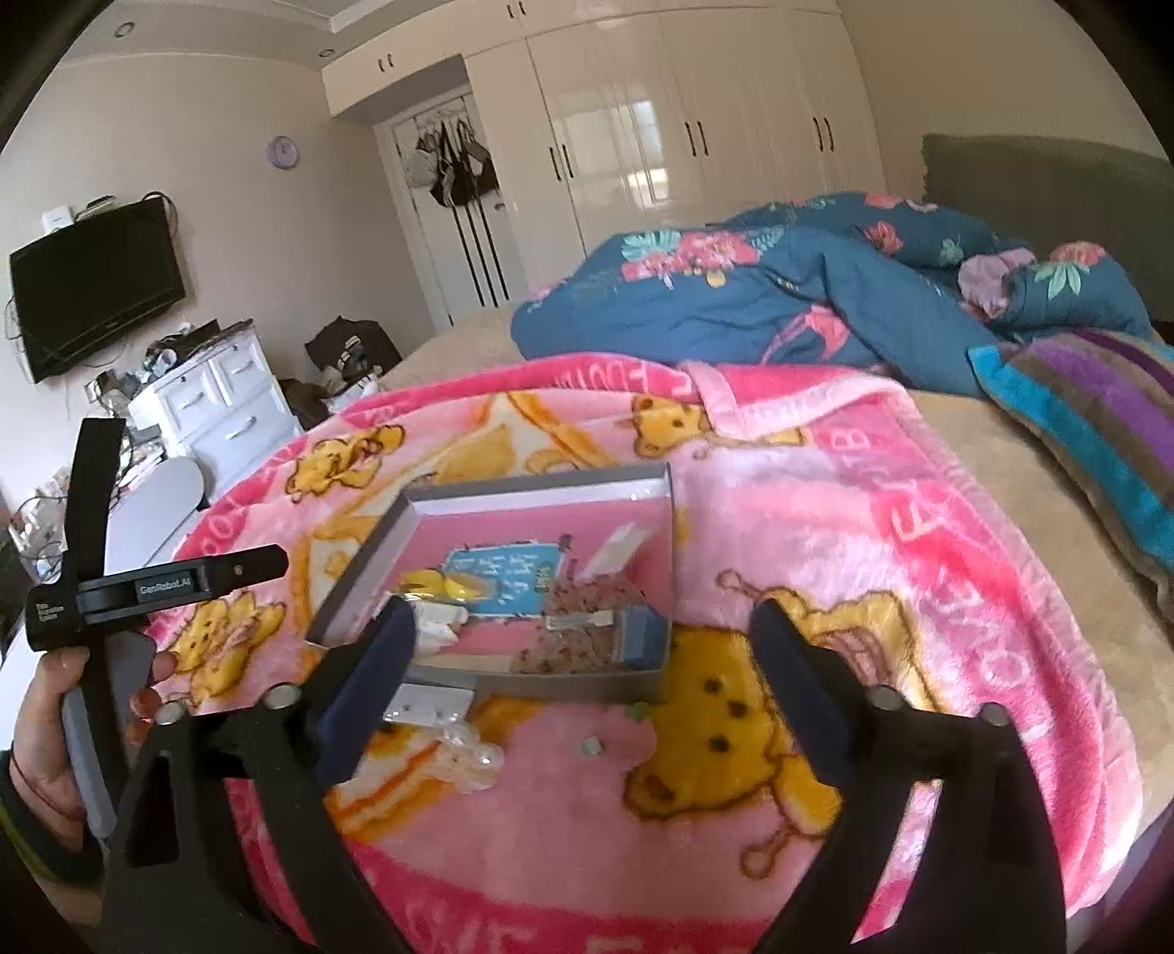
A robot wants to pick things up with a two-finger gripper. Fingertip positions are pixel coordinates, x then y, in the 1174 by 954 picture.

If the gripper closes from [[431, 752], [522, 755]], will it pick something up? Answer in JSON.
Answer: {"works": true}

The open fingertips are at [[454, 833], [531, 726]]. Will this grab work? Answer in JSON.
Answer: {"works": false, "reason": "slips"}

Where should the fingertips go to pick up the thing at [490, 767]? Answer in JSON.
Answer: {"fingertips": [[438, 798], [503, 731]]}

